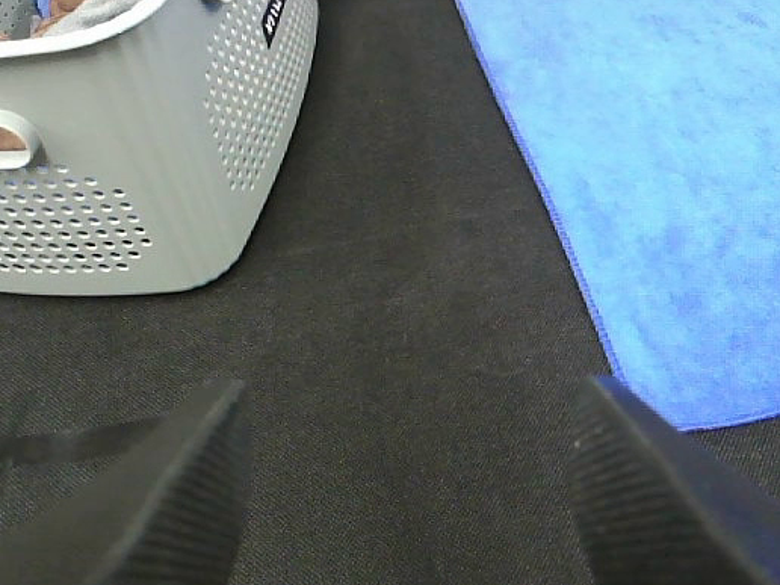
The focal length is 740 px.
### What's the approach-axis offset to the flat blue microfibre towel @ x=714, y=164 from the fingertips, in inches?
Something like 15.0 in.

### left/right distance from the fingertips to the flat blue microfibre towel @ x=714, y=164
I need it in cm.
Around 21.0 cm right.

